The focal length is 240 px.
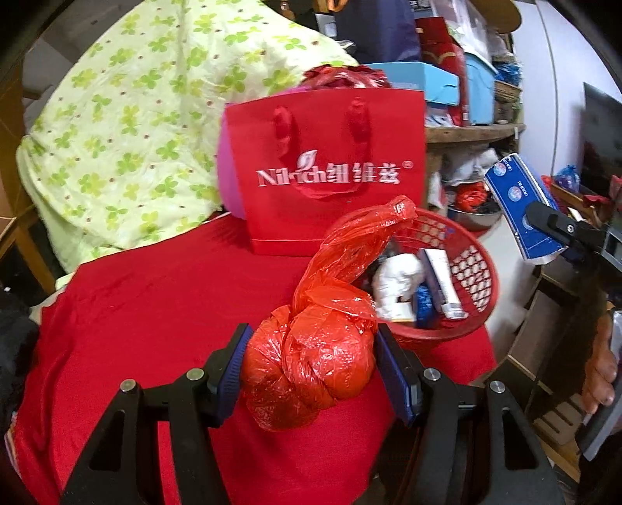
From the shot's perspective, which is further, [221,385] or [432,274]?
[432,274]

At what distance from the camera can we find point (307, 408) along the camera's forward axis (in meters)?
0.087

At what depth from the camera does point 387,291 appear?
0.771ft

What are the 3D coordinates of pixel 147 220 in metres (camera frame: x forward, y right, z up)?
(0.764, -0.636, 0.181)

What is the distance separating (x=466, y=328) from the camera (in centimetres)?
20.0

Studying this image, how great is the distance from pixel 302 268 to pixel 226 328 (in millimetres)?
195

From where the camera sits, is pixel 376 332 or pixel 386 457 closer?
pixel 376 332

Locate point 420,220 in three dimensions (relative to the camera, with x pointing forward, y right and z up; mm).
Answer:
(366, 184, 77)

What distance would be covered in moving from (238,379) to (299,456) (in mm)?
242

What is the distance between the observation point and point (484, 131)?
0.681 metres

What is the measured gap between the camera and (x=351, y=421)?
0.261m

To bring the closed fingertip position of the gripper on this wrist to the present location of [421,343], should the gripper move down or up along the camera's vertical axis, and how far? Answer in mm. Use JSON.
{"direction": "down", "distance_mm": 45}

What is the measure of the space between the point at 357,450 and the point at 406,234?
0.342 m

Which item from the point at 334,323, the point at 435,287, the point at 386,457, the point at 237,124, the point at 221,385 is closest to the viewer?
the point at 221,385

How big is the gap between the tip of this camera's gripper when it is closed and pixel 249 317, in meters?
0.308

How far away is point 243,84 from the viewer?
569 millimetres

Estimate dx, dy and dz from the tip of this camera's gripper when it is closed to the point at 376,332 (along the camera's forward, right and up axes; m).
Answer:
(-0.024, 0.031, 0.004)

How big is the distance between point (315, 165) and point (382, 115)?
15.0 centimetres

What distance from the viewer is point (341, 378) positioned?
3.37 inches

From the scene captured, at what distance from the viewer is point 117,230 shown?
0.698 m

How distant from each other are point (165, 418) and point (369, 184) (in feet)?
1.404

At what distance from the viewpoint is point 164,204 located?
0.811 metres

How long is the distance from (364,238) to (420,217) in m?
0.297

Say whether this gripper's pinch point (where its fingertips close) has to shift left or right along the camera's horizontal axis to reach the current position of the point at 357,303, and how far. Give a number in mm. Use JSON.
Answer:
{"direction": "right", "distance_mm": 22}

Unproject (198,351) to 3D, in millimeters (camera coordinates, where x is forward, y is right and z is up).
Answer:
(367, -195, -148)

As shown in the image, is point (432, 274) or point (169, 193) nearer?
point (432, 274)

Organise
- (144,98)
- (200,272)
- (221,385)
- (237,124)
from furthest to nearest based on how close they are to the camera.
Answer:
(144,98)
(200,272)
(237,124)
(221,385)
